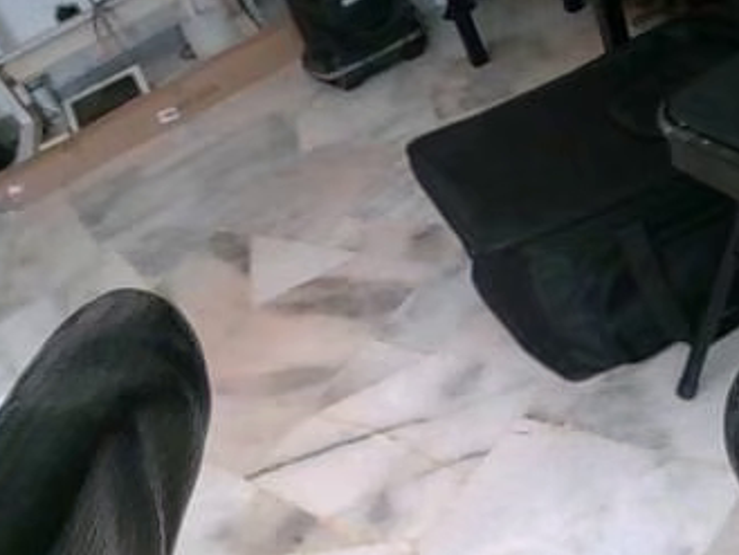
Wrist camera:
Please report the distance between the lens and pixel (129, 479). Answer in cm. 7.9 cm
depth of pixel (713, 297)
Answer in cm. 99.4 cm
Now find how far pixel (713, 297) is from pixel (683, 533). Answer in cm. 26.1 cm
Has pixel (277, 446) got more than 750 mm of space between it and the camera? yes
